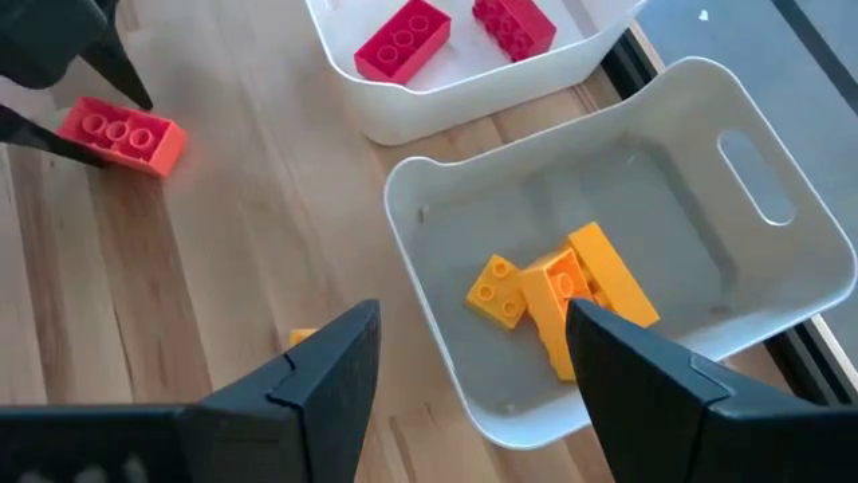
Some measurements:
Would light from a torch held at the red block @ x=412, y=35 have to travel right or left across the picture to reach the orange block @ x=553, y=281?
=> right
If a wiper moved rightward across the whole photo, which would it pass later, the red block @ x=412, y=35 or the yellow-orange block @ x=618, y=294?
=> the yellow-orange block
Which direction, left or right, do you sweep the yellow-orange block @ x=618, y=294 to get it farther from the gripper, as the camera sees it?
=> right
